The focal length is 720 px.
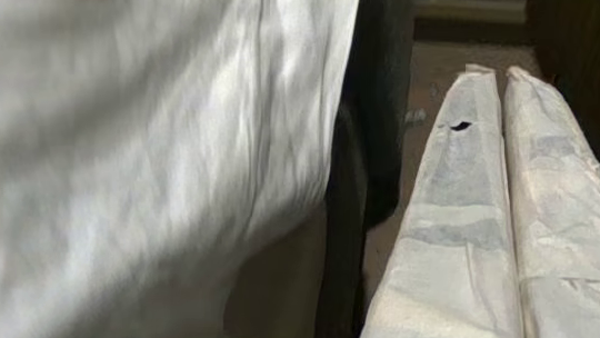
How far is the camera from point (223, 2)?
0.749ft

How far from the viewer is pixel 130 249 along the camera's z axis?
0.210 meters

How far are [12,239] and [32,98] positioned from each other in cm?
3.5

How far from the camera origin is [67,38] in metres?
0.200

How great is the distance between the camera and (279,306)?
0.381 m

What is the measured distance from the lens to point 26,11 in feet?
0.637

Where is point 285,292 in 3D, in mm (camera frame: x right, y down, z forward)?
(-6, 63, 383)

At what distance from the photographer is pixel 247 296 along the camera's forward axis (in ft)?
1.107

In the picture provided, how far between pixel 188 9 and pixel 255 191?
58 millimetres

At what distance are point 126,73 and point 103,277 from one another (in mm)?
55

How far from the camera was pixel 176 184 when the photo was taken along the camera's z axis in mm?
218

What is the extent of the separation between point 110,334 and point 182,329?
0.119 feet

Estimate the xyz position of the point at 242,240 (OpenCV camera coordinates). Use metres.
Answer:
(-0.017, 0.022, 0.238)

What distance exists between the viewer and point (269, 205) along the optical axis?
23.6 cm

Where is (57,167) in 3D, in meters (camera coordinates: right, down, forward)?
(-0.060, -0.001, 0.199)

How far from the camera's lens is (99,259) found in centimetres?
20.4
